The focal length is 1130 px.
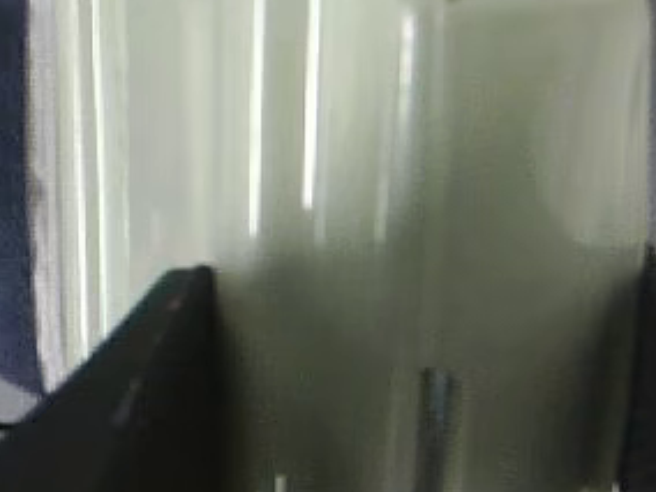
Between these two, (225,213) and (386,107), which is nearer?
(386,107)

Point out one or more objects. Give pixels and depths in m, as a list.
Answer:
- lunch box [379, 54]: 0.089 m

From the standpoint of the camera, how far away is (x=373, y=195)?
93 mm

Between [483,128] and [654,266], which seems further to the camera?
[654,266]

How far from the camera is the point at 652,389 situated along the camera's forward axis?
106mm

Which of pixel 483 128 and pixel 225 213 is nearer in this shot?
pixel 483 128

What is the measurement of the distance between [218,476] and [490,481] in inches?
1.16

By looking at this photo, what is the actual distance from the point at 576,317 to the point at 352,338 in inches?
0.79

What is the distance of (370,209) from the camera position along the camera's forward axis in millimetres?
94

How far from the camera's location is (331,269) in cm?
9.9

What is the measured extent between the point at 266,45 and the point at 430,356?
30 mm

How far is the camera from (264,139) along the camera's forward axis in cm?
10.1

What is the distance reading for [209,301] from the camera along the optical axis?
0.372 feet

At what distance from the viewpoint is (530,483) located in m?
0.11

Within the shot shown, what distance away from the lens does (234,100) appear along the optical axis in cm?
10.4

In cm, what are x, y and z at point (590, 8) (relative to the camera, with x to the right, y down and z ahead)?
(2.1, -1.9, 8.9)

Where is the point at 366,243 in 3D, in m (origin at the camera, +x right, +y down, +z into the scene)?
(0.003, 0.000, 0.095)

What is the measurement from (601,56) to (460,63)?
0.01 metres
